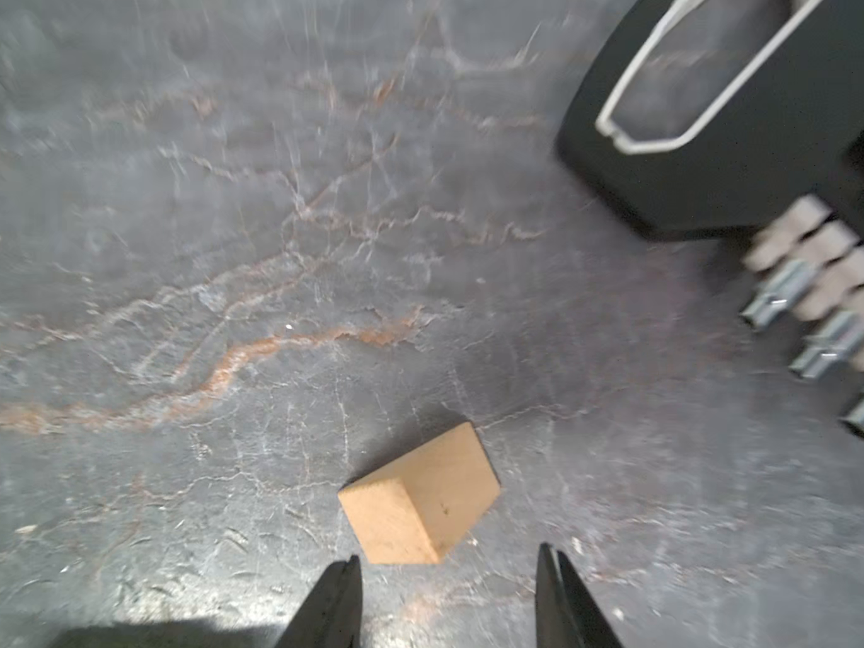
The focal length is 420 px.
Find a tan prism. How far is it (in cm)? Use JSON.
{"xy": [422, 497], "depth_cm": 13.5}
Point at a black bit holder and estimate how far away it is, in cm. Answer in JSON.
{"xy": [755, 120], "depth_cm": 14.9}
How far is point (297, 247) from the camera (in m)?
0.17
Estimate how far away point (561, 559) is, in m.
0.09
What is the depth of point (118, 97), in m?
0.16
